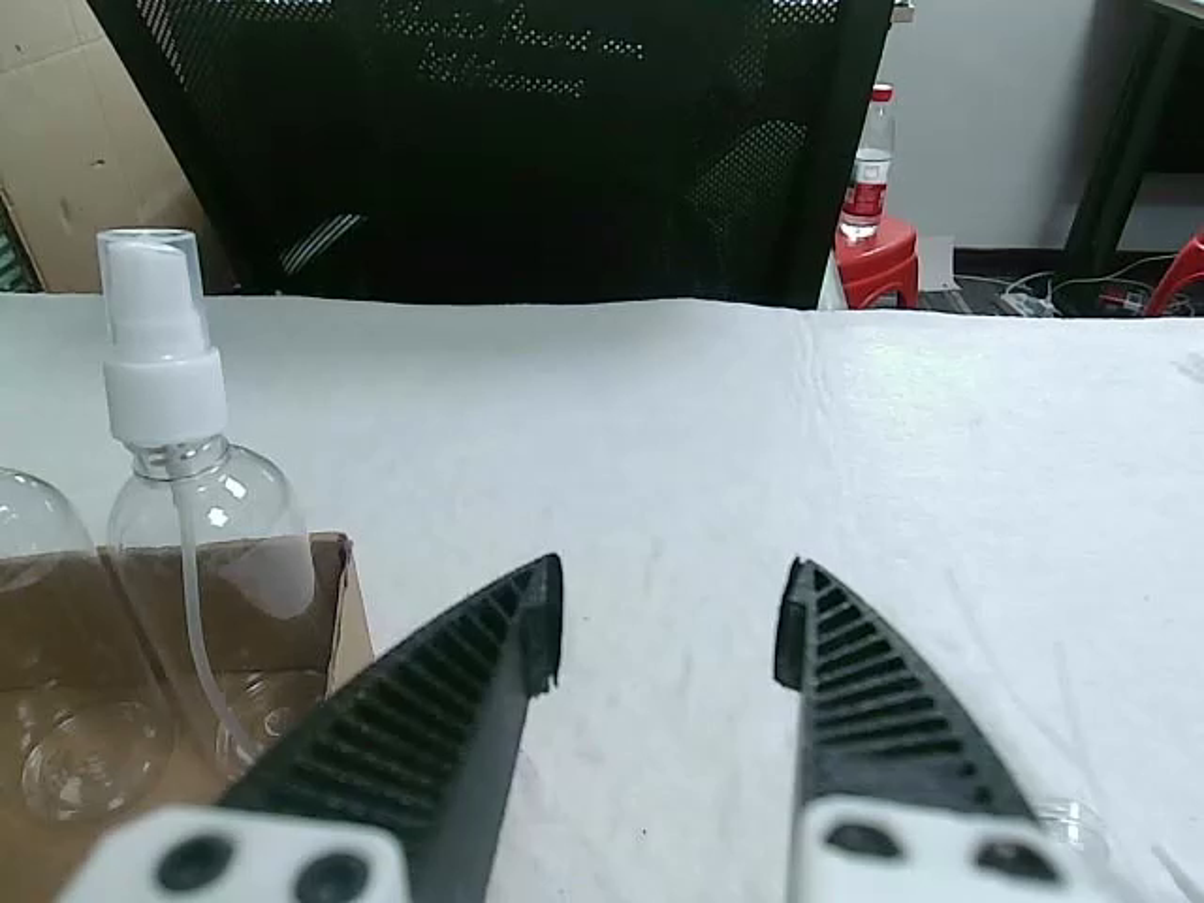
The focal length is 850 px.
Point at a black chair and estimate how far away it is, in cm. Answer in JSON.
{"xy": [490, 151], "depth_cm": 52.6}
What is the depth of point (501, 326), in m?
0.440
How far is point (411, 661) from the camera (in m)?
0.104
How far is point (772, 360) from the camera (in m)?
0.412
